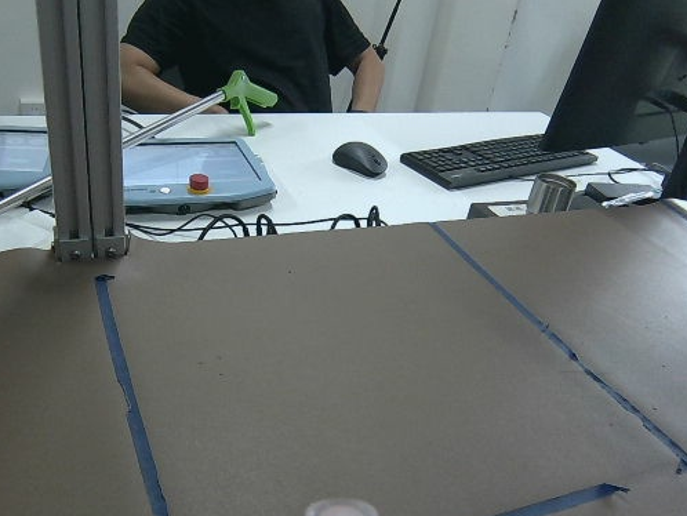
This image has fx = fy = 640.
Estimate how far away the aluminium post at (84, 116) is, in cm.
51.2
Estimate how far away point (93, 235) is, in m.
0.606
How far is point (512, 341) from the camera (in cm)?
60.6
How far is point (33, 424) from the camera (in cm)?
44.9
